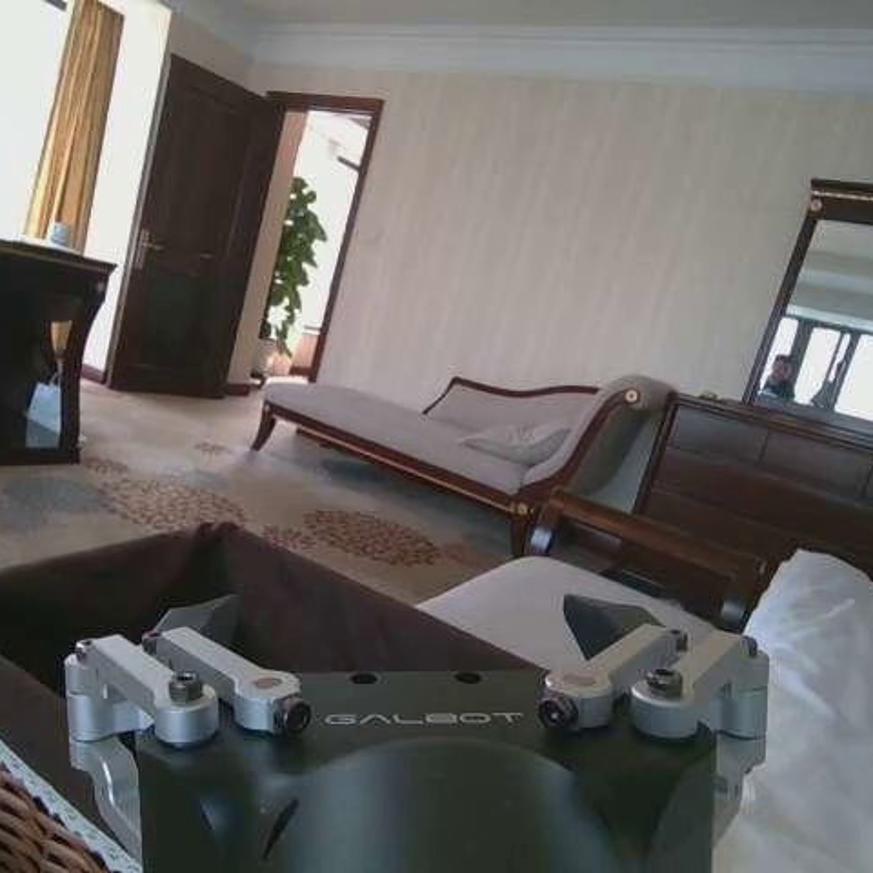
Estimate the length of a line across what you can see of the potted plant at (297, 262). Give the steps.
Real size ≈ 118.4 cm
Opposite edges: (277, 356), (313, 192)
Size in pixels = √((313 - 277)² + (356 - 192)²) = 168 px
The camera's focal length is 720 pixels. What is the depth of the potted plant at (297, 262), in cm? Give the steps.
Distance from the camera = focal length · real size / size in pixels = 720 · 118.4 / 168 = 507.4 cm
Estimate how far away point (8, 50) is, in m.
3.895
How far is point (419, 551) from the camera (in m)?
2.848
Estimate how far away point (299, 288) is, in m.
5.104
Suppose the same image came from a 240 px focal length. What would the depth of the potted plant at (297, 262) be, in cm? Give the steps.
Distance from the camera = focal length · real size / size in pixels = 240 · 118.4 / 168 = 169.1 cm
